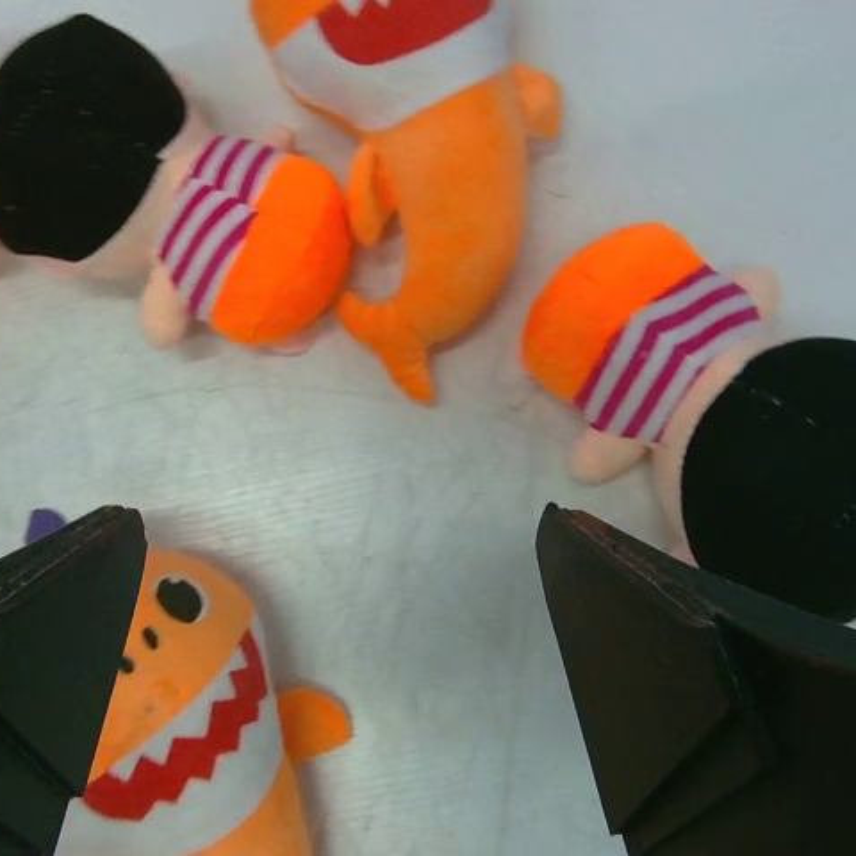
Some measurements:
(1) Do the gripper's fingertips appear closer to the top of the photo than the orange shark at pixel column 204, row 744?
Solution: yes
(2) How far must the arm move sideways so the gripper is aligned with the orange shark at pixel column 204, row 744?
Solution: left 47 millimeters
